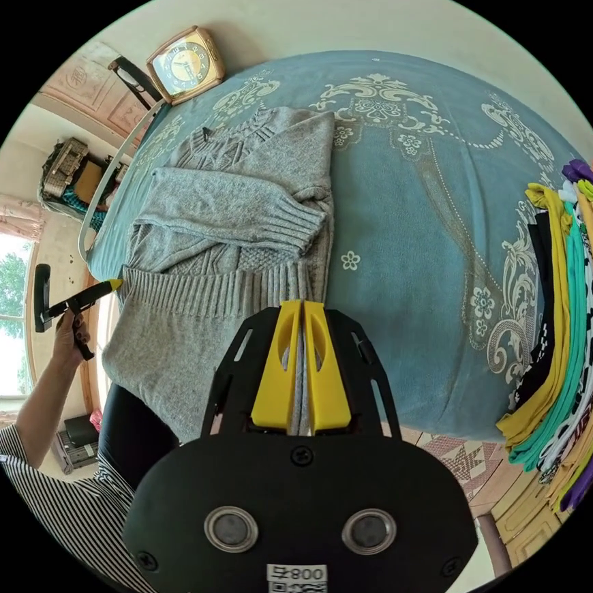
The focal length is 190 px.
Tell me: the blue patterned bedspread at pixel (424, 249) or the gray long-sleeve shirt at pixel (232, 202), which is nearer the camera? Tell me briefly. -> Going with the blue patterned bedspread.
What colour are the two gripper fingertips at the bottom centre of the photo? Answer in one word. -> Yellow
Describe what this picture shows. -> A gripper with a pair of jaws is over a partly folded knit sweater on a bed, while a person in a striped top holds another gripper at the left and a row of colourful clothes lies at the right.
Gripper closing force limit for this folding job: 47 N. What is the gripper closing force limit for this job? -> The gripper closing force limit is 47 N.
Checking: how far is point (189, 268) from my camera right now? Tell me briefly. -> Approximately 25.0 centimetres.
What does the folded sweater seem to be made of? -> It seems to be made of knitted yarn, such as wool.
